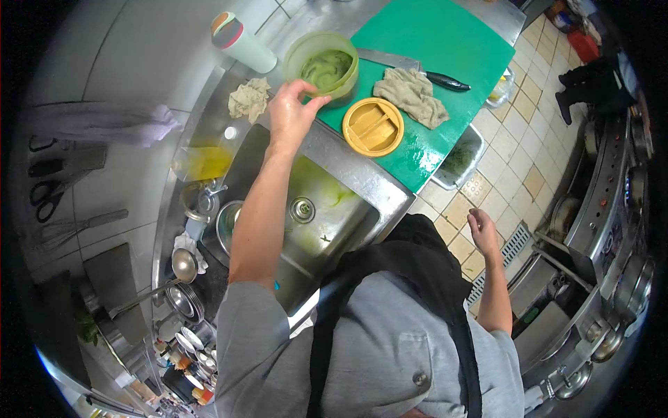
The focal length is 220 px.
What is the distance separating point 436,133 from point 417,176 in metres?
0.118

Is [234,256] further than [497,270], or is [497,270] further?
[497,270]

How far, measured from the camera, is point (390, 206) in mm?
543

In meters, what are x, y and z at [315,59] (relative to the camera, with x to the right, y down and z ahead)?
(-0.045, -0.327, 0.390)

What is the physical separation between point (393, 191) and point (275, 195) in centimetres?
32.1

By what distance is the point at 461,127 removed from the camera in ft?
1.427

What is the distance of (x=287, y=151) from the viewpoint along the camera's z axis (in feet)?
1.078

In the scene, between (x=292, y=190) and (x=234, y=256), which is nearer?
(x=234, y=256)

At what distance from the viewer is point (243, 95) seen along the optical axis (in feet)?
1.683

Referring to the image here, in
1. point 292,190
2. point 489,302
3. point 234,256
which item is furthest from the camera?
point 292,190

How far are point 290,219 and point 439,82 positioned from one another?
825 mm

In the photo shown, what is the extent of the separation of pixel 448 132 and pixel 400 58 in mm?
224

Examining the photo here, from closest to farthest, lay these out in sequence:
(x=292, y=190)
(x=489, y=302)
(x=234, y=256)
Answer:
(x=234, y=256) < (x=489, y=302) < (x=292, y=190)

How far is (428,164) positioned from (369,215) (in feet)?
1.451

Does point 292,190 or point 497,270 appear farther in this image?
point 292,190

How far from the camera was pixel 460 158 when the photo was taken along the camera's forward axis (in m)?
0.810

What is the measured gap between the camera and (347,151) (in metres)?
0.540

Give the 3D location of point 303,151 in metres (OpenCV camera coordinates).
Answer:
(-0.088, -0.156, 0.569)

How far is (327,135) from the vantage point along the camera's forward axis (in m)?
0.544

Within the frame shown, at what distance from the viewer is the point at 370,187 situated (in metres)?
0.549

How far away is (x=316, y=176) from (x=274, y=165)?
2.065 ft

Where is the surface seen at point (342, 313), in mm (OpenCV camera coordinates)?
(9, 144, 269)

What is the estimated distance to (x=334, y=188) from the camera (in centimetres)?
92.0
